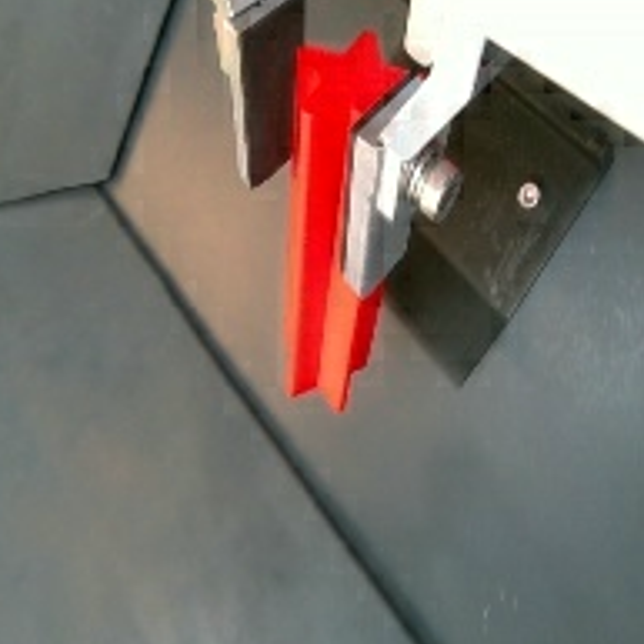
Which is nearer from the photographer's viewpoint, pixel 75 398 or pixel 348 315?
pixel 348 315

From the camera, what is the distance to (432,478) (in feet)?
1.040

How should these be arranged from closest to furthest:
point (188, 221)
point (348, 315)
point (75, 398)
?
point (348, 315) → point (75, 398) → point (188, 221)

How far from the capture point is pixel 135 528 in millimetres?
336

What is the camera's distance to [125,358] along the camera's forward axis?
377 millimetres

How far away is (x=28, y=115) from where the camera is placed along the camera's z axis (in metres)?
0.392

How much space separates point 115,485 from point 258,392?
10.8cm

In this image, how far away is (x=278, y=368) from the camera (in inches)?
14.29

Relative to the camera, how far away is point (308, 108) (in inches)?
5.08

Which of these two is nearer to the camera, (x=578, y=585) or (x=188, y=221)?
(x=578, y=585)

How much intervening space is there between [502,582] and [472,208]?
0.524 feet

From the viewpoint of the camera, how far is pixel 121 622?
0.316 m

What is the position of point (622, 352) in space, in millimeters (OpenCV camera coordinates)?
(148, 11, 264)

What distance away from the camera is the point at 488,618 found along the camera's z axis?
308 mm

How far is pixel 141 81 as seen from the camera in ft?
1.293

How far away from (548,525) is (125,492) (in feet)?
0.853

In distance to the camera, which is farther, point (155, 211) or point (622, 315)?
point (155, 211)

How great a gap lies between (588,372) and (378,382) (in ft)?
0.380

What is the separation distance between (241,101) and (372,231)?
43mm

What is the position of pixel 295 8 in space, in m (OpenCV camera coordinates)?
(-0.007, -0.060, 0.130)

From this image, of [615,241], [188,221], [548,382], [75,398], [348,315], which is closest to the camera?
[348,315]

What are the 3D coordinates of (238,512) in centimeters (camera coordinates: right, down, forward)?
(-5.5, 9.4, 34.3)

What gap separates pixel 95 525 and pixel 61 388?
8.2 centimetres
